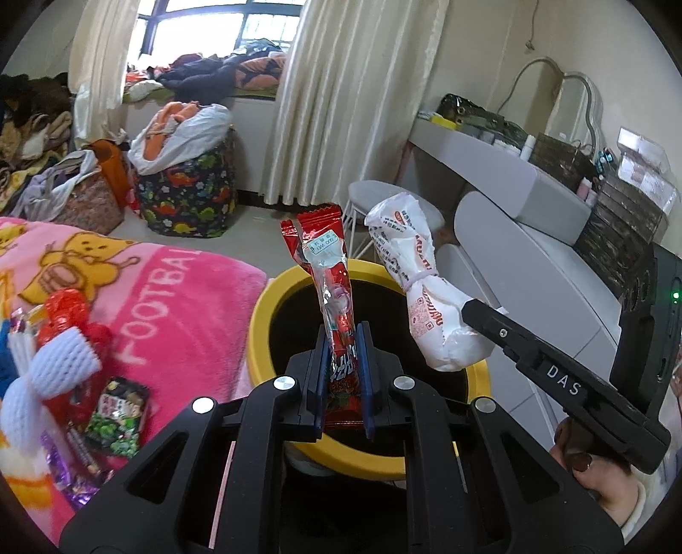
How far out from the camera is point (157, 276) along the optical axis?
277 mm

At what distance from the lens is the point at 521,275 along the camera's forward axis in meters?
0.485

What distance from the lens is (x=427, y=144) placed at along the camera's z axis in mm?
1030

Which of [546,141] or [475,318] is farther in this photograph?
[546,141]

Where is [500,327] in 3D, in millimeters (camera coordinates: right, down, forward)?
(97, 34, 137)

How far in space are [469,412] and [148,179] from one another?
4.083 ft

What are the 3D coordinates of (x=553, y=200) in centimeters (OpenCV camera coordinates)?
(52.5, -17.5, 47.4)

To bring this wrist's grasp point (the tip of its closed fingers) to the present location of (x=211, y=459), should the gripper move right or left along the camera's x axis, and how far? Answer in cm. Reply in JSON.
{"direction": "left", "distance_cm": 3.5}

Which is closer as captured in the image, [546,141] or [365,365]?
[365,365]

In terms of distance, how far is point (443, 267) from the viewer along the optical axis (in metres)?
0.822

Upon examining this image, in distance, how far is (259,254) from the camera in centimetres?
117.3

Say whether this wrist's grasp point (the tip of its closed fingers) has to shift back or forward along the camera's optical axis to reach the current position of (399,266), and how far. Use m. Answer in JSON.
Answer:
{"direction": "forward", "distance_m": 0.077}

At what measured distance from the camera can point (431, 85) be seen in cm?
107.7

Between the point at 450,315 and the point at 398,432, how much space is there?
12.7 cm

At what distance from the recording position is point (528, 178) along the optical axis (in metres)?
0.464

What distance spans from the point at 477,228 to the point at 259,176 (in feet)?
3.772

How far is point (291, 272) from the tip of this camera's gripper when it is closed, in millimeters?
175

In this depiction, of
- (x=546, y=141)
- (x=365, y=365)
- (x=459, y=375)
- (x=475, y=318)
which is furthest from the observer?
(x=546, y=141)

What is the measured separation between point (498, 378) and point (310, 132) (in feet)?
3.989

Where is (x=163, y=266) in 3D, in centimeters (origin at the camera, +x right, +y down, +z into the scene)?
(-23.7, -0.7, 29.1)

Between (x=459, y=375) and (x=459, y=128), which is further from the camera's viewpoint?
(x=459, y=128)

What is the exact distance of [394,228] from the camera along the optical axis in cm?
20.9

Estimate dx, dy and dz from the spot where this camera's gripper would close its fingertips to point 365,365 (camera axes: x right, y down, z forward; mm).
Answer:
(9, -1, -42)

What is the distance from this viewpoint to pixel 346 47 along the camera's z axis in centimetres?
87.4

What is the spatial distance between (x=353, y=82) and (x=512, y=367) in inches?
50.46

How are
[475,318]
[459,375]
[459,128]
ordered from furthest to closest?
[459,128], [459,375], [475,318]

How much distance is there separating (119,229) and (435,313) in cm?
153.4
